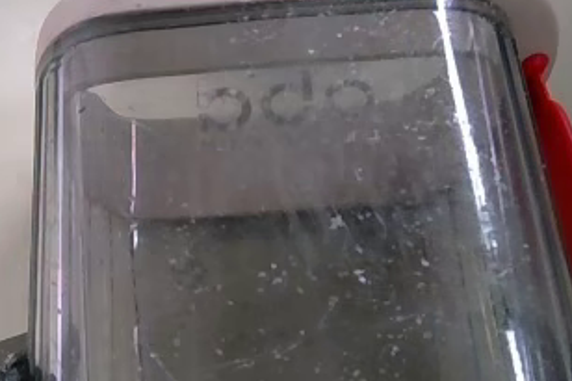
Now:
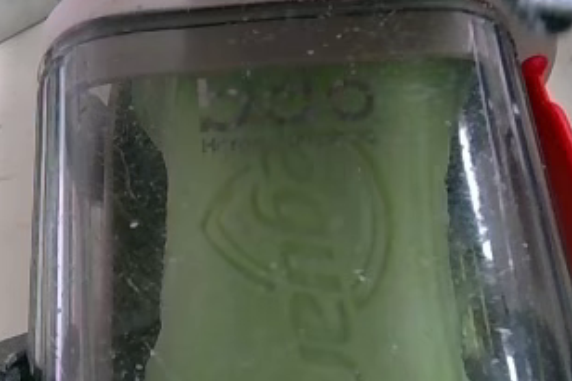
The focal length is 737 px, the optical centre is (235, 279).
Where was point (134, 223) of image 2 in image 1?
moved
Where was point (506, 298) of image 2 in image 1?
moved
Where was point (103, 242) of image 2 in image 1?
moved
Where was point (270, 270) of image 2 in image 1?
moved
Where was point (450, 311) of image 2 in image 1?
moved
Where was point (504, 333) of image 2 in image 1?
moved
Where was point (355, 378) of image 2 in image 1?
moved
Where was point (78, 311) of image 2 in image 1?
moved
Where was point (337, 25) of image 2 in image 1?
moved
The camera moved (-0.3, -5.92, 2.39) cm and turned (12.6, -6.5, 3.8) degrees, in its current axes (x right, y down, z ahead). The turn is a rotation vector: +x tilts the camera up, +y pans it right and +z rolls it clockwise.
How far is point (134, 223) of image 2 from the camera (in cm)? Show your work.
Same point in image 1: it moved, so can't triangulate
Depth ≈ 8.2 cm
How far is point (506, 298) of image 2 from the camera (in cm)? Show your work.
Same point in image 1: it moved, so can't triangulate
Depth ≈ 7.8 cm
